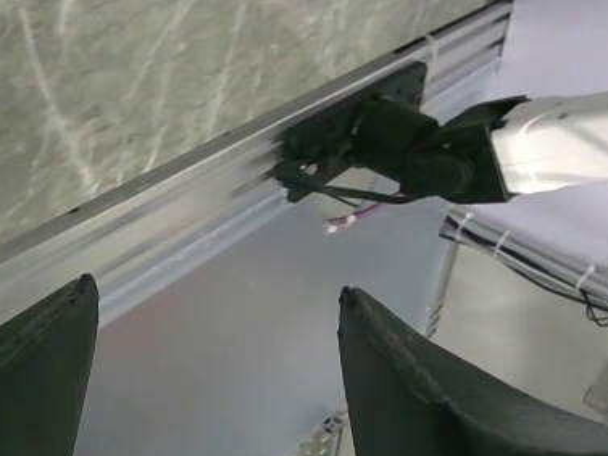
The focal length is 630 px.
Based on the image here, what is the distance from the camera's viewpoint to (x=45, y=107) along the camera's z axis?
31.6cm

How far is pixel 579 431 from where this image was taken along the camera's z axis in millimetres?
72

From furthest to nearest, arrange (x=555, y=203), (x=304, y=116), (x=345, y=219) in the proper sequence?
(x=555, y=203)
(x=345, y=219)
(x=304, y=116)

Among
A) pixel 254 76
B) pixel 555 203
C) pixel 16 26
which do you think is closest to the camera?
pixel 16 26

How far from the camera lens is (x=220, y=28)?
39.1 cm

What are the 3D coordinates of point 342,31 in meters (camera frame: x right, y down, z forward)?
(0.030, -0.155, 0.500)

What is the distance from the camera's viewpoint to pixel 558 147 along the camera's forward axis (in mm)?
446

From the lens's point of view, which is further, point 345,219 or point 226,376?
point 345,219

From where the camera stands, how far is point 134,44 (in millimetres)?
345

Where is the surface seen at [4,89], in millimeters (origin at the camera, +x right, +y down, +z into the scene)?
(-146, -68, 293)

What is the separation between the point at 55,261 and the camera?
366 millimetres

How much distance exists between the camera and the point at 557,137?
0.443 meters

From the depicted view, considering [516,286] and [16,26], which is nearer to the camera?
[16,26]

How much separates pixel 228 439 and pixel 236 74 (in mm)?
403

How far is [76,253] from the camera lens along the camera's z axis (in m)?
0.377

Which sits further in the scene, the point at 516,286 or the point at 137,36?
the point at 516,286

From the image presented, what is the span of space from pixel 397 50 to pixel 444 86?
0.387 feet

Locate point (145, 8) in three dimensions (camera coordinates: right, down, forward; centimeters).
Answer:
(-8.7, -12.1, 34.0)

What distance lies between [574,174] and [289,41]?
21.7 cm

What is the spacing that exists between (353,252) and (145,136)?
1.179 ft

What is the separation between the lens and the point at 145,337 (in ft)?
1.538

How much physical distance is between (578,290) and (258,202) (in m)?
0.485

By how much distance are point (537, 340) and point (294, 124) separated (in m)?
0.613
